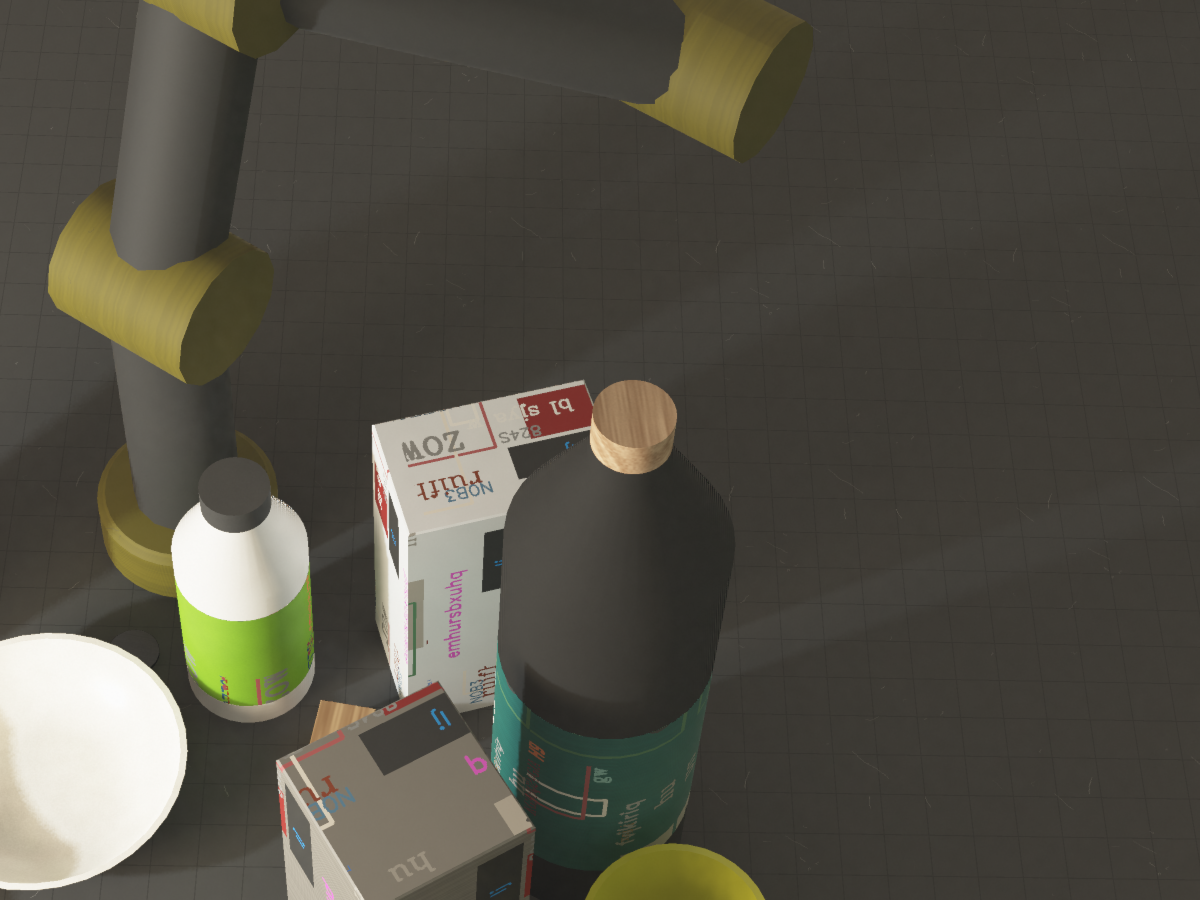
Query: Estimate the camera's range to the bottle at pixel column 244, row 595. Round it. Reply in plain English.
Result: The camera is 109 cm from the bottle at pixel column 244, row 595.
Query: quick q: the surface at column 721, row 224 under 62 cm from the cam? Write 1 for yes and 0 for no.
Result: 0
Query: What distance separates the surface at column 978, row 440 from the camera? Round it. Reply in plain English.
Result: 130 cm from the camera.
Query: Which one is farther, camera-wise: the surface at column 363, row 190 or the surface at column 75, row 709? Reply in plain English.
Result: The surface at column 363, row 190 is further.
